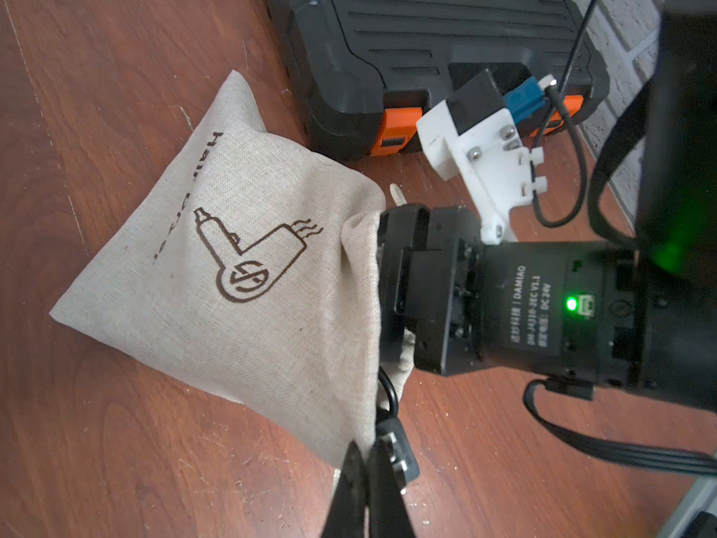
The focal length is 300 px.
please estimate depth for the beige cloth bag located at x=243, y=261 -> 17.2cm
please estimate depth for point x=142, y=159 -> 25.5cm
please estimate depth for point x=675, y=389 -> 9.5cm
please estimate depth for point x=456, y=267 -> 12.8cm
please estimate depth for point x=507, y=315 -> 12.6cm
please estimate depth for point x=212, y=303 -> 16.4cm
